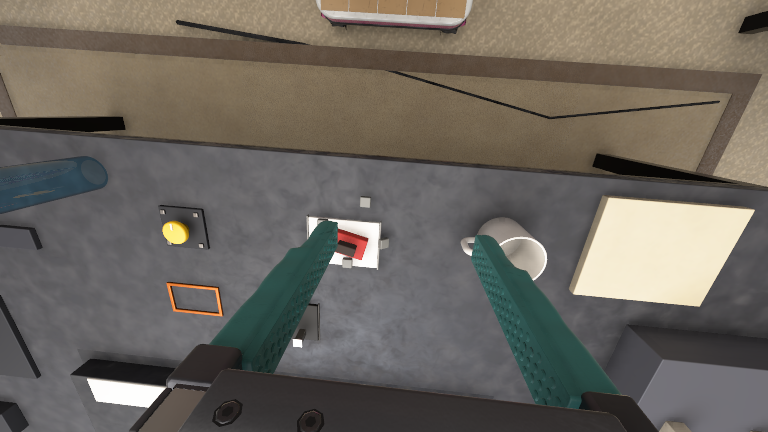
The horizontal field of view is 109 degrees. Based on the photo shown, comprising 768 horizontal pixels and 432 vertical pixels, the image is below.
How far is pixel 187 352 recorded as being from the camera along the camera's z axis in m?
0.701

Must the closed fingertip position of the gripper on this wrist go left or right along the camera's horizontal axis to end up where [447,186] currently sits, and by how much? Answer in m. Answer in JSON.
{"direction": "right", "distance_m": 0.103}

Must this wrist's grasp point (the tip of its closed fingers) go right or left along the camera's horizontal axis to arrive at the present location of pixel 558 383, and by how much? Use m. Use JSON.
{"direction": "right", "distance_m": 0.034}

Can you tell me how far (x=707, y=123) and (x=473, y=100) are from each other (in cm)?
90.7

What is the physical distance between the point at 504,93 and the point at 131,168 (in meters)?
1.178

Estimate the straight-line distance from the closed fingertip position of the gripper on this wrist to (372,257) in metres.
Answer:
0.400

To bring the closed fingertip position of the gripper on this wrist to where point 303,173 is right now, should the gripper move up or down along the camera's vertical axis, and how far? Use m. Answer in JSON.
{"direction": "up", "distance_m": 0.094}

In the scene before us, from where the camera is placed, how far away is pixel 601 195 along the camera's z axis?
49.3 cm

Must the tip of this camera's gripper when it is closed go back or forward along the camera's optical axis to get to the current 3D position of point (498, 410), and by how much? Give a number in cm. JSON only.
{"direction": "back", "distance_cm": 11.3}

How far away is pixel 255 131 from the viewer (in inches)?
47.71

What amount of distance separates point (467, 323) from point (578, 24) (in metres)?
1.146

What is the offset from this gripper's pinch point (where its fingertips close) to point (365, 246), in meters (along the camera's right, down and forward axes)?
(-0.048, 0.044, 0.365)

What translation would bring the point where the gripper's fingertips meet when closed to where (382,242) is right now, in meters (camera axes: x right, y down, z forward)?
(-0.015, 0.036, 0.367)

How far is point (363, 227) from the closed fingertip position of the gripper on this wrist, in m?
0.375

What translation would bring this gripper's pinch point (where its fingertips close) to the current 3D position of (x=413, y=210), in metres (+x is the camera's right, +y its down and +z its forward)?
(0.044, -0.025, 0.360)

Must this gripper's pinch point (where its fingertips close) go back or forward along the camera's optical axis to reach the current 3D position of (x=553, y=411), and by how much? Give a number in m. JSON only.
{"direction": "back", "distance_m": 0.113}

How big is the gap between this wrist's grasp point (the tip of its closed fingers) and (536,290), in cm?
7.6

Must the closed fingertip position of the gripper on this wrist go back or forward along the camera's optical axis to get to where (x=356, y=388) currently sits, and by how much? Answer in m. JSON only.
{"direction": "back", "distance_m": 0.111}

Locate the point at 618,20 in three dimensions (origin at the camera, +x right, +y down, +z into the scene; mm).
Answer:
(845, -705, 1001)

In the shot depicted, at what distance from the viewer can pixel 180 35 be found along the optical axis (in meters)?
1.116
